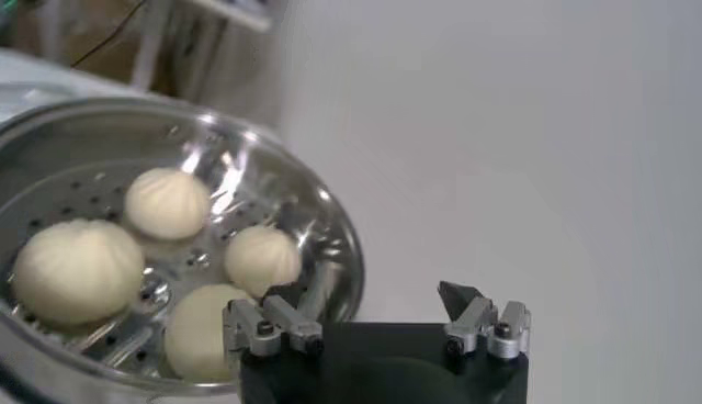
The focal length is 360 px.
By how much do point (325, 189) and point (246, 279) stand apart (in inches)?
5.30

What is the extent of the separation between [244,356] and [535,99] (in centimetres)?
42.2

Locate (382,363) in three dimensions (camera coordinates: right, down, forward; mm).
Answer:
(10, 62, 138)

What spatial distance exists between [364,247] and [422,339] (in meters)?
0.461

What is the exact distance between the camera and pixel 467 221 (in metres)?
0.468

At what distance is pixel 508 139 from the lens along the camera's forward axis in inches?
17.35

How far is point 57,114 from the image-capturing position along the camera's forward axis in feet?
0.937

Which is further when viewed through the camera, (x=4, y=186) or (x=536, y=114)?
(x=536, y=114)

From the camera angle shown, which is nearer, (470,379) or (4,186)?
(470,379)

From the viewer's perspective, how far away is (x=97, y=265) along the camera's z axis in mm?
242

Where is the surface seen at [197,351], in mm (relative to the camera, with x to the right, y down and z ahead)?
(-114, 107, 258)

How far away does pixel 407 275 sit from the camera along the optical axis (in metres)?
0.532

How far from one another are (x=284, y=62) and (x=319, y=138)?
34.9cm

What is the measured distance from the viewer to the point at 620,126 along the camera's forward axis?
1.144 feet

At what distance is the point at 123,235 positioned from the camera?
0.267 meters

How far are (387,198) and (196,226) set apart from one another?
32.3cm

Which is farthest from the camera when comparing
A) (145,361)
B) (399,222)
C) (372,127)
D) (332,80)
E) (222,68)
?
(222,68)

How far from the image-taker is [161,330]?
279mm

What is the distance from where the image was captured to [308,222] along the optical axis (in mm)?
407

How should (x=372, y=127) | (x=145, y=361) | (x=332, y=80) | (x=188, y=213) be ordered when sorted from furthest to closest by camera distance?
(x=332, y=80) > (x=372, y=127) > (x=188, y=213) > (x=145, y=361)

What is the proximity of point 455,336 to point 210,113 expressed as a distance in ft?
1.178

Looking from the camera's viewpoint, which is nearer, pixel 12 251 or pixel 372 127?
pixel 12 251

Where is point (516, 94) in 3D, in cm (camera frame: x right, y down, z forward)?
(19.9, -13.4, 44.1)
